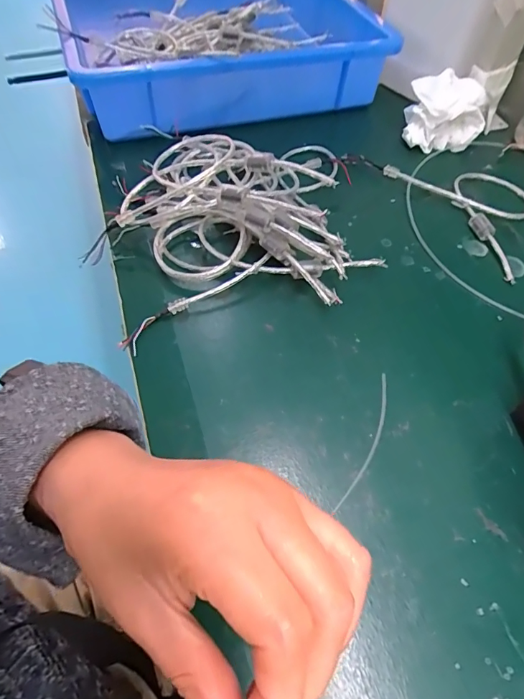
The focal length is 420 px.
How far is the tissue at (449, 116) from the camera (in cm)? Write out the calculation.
Endpoints: (450, 68), (451, 152)
True size ≈ 9.9 cm
Size in the image = √((451 - 450)² + (152 - 68)²) = 84 px
Distance = focal length × true size / size in the image = 420 × 9.9 / 84 = 49.5 cm
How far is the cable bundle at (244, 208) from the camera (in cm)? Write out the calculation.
Endpoints: (90, 250), (336, 185)
True size ≈ 23.8 cm
Size in the image = √((336 - 90)² + (250 - 185)²) = 254 px
Distance = focal length × true size / size in the image = 420 × 23.8 / 254 = 39.4 cm
